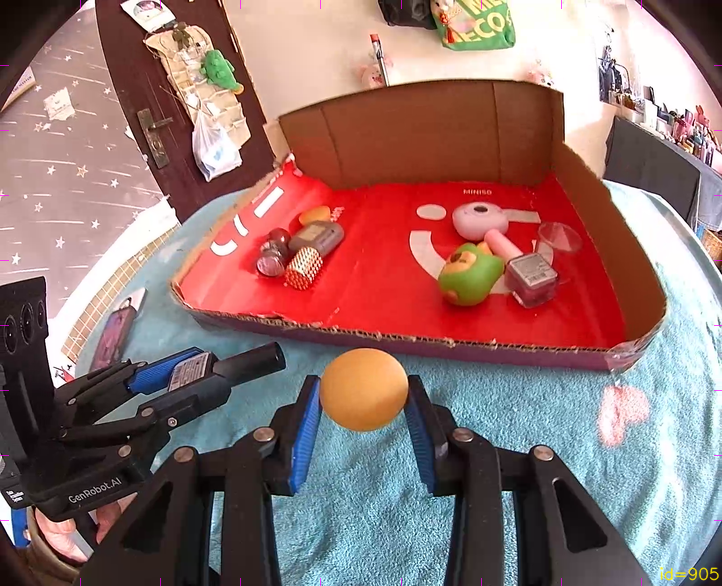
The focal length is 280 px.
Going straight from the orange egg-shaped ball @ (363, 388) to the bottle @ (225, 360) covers 81 mm.
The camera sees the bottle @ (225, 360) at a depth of 135 mm.
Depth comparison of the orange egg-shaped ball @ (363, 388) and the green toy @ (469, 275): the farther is the green toy.
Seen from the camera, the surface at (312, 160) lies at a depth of 344 mm.
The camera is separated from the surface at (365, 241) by 266 mm.
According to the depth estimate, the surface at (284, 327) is 171 mm from the camera.
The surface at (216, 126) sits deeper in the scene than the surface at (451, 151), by 511 mm.
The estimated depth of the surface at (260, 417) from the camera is 173 mm.
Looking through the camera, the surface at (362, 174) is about 345 mm away.
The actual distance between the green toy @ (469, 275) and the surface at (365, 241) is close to 129 mm.
